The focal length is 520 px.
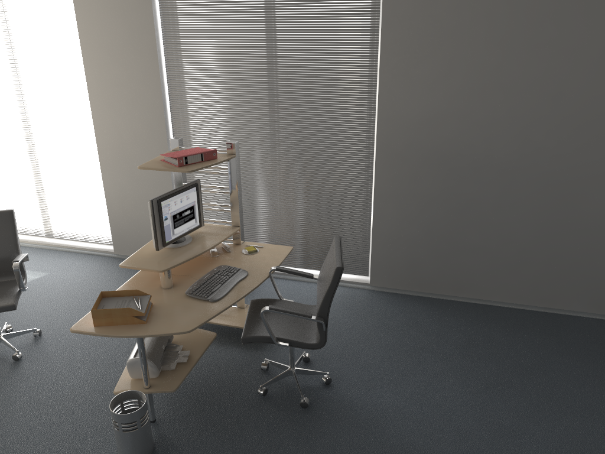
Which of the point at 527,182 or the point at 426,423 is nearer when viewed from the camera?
the point at 426,423

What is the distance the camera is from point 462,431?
332cm

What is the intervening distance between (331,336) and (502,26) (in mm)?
2719

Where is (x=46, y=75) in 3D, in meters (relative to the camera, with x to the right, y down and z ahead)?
(-2.60, -1.54, 5.33)

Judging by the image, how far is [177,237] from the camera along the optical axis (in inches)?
149

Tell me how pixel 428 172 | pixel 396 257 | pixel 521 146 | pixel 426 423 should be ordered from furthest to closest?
pixel 396 257 → pixel 428 172 → pixel 521 146 → pixel 426 423

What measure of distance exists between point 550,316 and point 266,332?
264 centimetres

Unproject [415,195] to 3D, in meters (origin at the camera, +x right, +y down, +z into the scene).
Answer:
(0.98, -0.27, 4.56)

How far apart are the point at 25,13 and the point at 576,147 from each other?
16.6ft

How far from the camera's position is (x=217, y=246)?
4.18 metres

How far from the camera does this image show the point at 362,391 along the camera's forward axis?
3.67 meters

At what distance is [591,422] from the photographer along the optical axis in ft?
11.1

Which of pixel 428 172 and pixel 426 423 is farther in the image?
pixel 428 172

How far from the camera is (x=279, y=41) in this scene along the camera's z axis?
445 cm

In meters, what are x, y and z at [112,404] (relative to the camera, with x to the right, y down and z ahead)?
(-1.12, 1.04, 3.08)

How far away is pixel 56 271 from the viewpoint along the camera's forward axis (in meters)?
5.41

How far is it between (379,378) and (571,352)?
1548 millimetres

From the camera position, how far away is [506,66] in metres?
3.98

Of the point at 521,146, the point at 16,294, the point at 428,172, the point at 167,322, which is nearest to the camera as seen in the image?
the point at 167,322

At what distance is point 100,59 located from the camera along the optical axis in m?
4.89

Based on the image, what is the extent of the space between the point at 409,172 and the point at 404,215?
40 cm

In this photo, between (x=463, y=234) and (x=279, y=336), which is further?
(x=463, y=234)

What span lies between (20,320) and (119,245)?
1348mm
